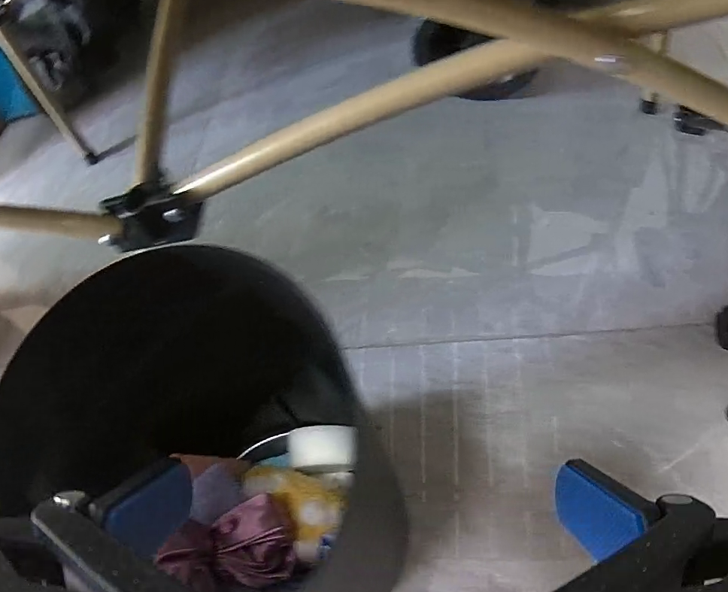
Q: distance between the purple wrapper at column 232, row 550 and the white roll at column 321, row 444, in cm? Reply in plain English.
distance from the purple wrapper at column 232, row 550 to the white roll at column 321, row 444 is roughly 11.4 cm
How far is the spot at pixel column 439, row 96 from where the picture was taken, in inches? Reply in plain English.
The distance from the camera to the spot at pixel column 439, row 96 is 7.6 in.
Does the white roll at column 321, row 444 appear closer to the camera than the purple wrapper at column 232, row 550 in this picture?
No.
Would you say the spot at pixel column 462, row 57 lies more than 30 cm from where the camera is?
No.
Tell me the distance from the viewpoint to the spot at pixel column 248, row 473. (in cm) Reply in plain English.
The camera is separated from the spot at pixel column 248, row 473 by 40.5 cm.
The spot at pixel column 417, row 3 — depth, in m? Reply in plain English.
Relative to the camera, the spot at pixel column 417, row 3 sits at a depth of 0.147 m.
